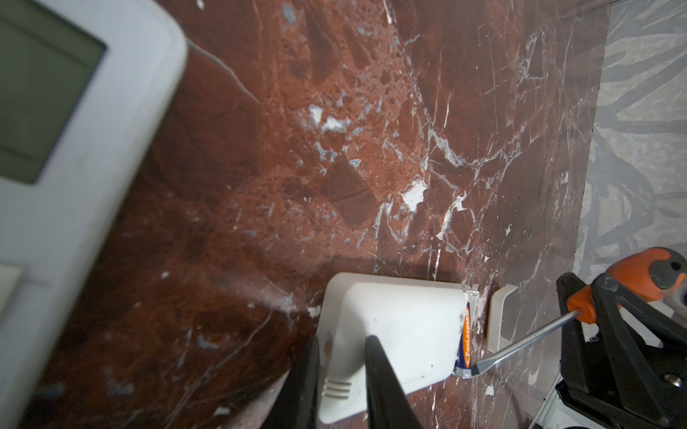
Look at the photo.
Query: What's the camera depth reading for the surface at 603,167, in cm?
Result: About 49.4 centimetres
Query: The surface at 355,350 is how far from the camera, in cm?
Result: About 9.4 centimetres
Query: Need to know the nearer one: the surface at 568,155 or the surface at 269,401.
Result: The surface at 269,401
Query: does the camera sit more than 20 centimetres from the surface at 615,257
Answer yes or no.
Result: Yes
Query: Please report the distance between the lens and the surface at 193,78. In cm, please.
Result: About 6.6 centimetres
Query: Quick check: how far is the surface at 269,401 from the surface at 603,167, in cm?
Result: About 71.1 centimetres
